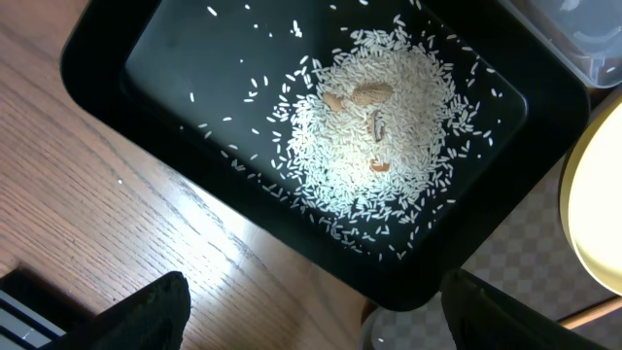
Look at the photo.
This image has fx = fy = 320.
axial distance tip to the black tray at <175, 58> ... 15.2 centimeters.
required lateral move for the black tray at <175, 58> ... Left.
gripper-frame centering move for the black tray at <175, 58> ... 9.2 centimeters to the left and 5.0 centimeters up.
